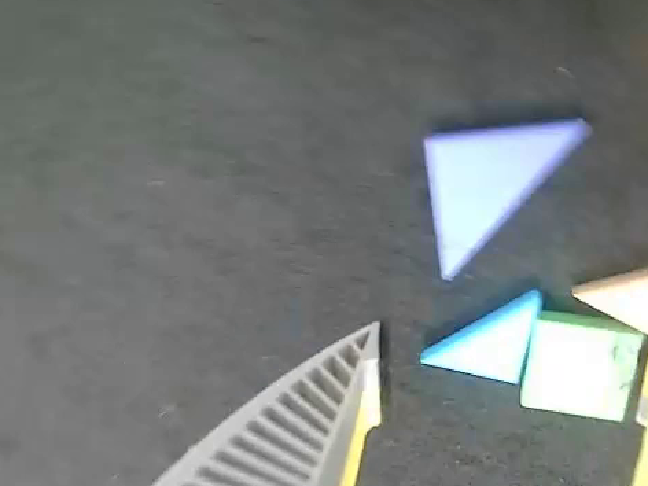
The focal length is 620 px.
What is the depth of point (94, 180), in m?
0.219
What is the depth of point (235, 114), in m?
0.203
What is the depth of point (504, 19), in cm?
18.1
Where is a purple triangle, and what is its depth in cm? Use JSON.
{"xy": [488, 177], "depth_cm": 19.8}
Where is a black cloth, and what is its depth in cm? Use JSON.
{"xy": [201, 89], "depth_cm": 20.2}
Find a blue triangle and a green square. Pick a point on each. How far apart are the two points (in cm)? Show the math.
Blue triangle: at (486, 341), depth ≈ 21.3 cm
Green square: at (582, 367), depth ≈ 20.6 cm
Offset in the image plane ≈ 3.2 cm
Depth offset = 21.3 - 20.6 = 0.7 cm
Total distance = √(offset in the image plane² + depth offset²) = √(3.2² + 0.7²) = 3.3 cm
